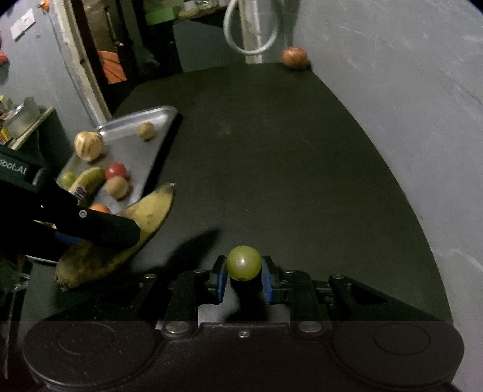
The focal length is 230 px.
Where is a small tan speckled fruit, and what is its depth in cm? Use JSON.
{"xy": [145, 131], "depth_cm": 31.2}
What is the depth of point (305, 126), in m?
0.308
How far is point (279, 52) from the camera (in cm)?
69.9
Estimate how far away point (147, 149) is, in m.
0.313
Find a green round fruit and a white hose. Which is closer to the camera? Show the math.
Green round fruit: pixel (244, 260), depth: about 14.3 cm
White hose: pixel (227, 22), depth: about 51.4 cm
Comparison: 14.3 < 51.4
Answer: green round fruit
